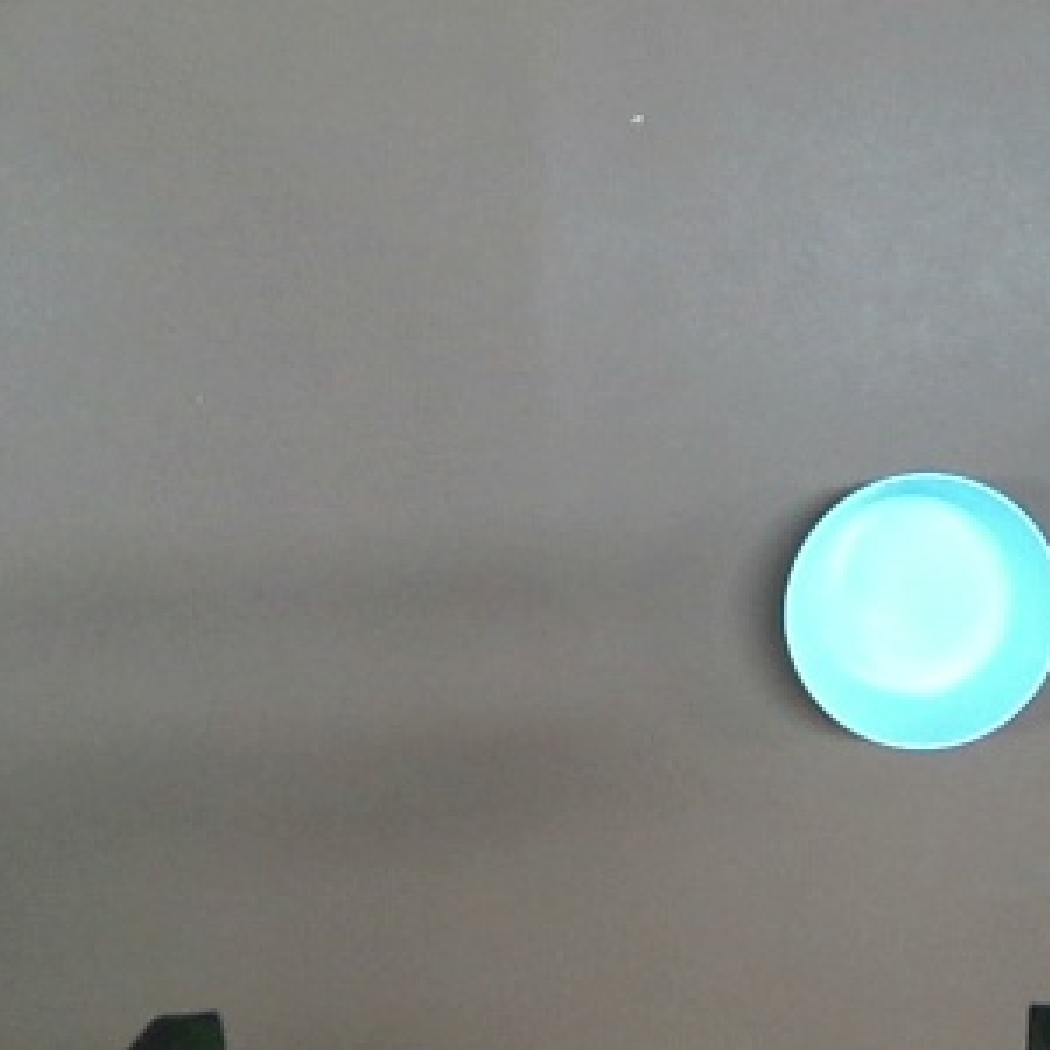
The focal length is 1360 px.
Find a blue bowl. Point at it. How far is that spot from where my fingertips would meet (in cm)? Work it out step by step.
Where the fingertips would meet: pixel (630, 1030), depth ~ 16.4 cm
Blue bowl: pixel (929, 610), depth ~ 61.3 cm
Forward = object depth - fingertip depth = 61.3 - 16.4 = 44.9 cm
Right of the fingertips ~ 10.6 cm
Down from the fingertips ~ -2.7 cm
Total distance = sqrt(forward**2 + right**2 + down**2) = sqrt(44.9**2 + 10.6**2 + (-2.7)**2) = 46.2 cm
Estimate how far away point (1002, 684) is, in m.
0.601
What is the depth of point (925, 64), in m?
0.594
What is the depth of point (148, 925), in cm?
63.8
